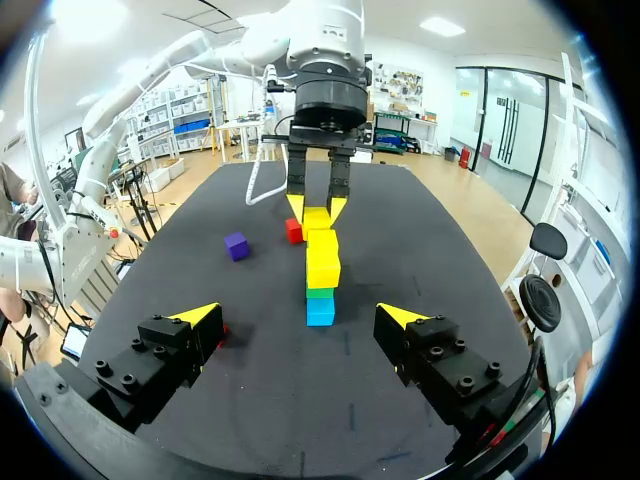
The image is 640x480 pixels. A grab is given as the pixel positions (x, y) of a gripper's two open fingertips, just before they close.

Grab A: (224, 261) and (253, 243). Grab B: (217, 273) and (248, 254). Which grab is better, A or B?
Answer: A

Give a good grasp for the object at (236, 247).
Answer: [[222, 256], [251, 244]]

